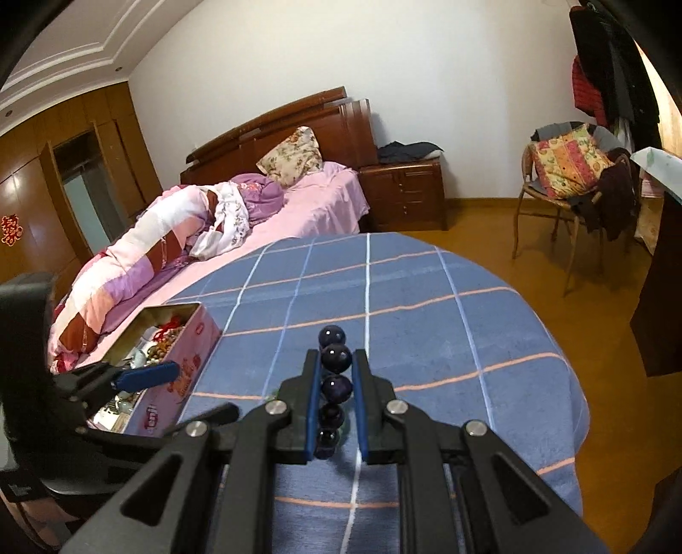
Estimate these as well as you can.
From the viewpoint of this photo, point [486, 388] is 16 centimeters away.
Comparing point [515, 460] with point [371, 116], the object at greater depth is point [371, 116].
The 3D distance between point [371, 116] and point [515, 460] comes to 205 centimeters.
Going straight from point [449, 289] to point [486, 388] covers 12 centimeters.
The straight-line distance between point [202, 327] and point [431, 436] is 29 centimeters.
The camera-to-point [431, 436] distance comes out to 6 centimeters.
